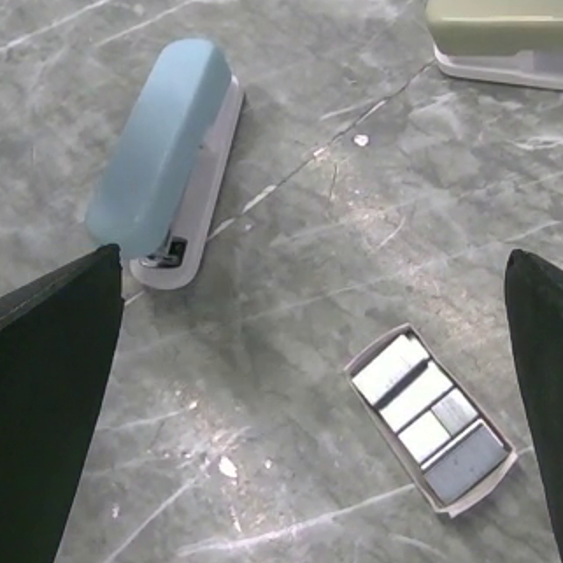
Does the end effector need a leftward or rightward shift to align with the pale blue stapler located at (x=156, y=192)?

left

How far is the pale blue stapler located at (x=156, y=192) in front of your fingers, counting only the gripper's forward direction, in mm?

~82 millimetres

